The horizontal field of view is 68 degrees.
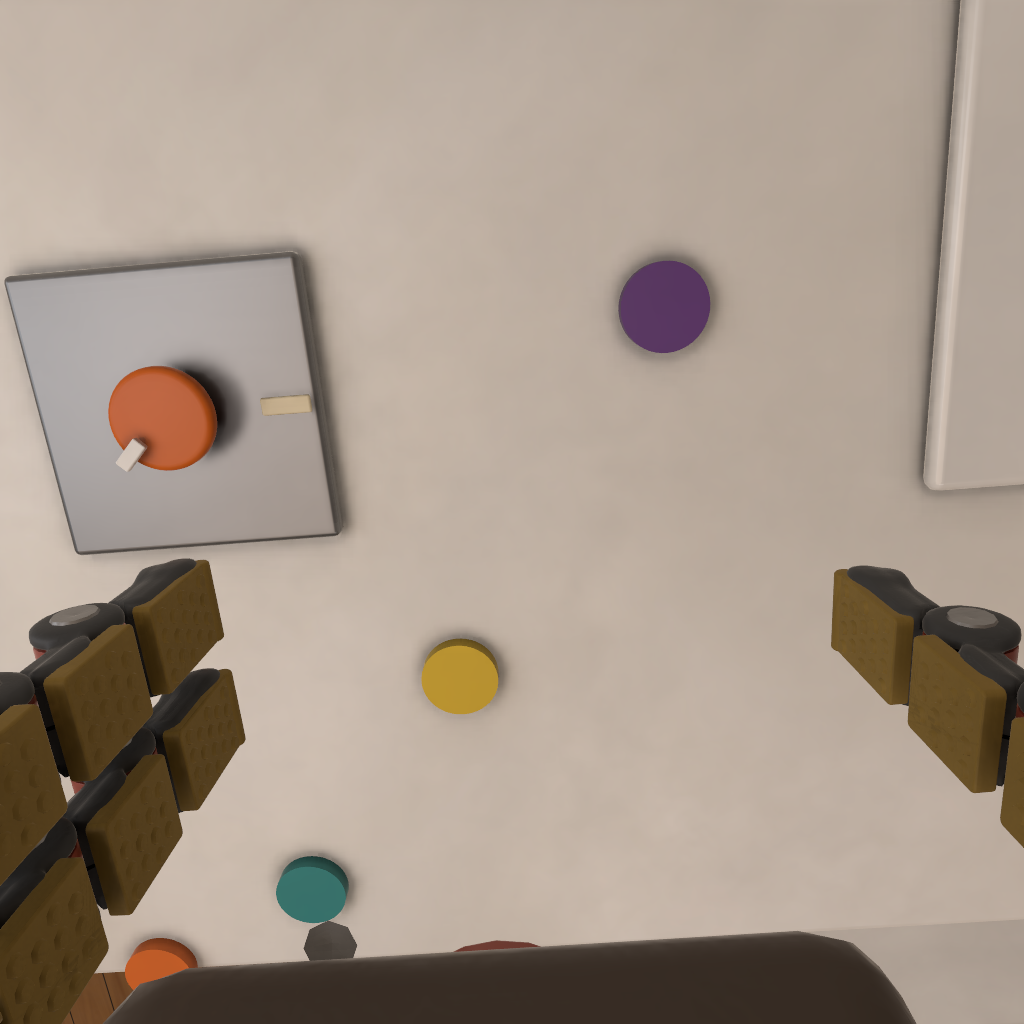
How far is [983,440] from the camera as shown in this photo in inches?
16.59

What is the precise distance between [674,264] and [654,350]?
4.5cm

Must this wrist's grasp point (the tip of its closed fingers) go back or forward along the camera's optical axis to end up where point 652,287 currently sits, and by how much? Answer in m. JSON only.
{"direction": "forward", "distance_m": 0.237}

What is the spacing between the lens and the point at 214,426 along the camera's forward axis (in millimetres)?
405

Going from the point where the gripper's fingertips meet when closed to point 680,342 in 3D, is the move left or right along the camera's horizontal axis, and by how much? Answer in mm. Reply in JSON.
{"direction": "right", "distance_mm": 88}

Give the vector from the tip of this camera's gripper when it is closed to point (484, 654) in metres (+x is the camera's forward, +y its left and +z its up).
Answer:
(0.300, 0.020, -0.062)

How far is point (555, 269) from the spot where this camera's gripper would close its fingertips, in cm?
29.1

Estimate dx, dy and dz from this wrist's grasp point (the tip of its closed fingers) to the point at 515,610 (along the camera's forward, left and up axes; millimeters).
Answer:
(303, 1, -35)

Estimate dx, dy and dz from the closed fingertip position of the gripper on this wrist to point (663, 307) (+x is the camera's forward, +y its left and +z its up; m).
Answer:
(0.240, -0.078, 0.136)

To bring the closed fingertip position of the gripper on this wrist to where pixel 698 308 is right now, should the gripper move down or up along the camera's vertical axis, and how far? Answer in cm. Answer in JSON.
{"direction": "up", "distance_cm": 13.5}

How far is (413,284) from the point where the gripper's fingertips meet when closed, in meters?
0.294

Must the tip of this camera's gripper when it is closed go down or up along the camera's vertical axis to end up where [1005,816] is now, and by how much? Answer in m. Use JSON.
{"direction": "down", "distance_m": 0.018}

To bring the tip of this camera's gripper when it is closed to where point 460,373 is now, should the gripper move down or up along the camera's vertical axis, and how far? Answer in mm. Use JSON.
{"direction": "up", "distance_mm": 104}

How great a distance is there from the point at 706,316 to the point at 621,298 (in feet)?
0.154

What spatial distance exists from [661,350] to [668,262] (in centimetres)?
4.6

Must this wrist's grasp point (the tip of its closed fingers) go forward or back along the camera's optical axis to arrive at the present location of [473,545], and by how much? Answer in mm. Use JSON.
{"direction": "forward", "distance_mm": 290}

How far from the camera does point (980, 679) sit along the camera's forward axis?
116 millimetres

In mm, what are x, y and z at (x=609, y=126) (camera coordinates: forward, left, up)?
(390, -50, 199)

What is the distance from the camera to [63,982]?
10.7 cm

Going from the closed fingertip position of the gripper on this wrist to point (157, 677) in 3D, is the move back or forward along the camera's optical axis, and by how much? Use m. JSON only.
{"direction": "back", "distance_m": 0.026}
